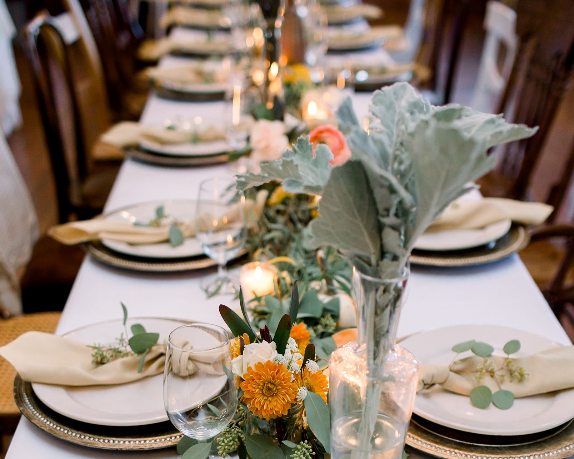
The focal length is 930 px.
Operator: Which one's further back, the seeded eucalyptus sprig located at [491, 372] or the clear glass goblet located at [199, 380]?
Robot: seeded eucalyptus sprig
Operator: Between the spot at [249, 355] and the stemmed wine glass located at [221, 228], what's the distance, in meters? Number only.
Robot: 0.473
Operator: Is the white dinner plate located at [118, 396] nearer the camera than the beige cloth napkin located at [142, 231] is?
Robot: Yes
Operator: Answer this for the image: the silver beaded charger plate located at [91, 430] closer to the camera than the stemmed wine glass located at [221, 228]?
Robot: Yes
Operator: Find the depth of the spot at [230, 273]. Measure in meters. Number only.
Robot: 1.655
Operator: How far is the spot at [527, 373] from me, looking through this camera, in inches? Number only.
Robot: 51.3
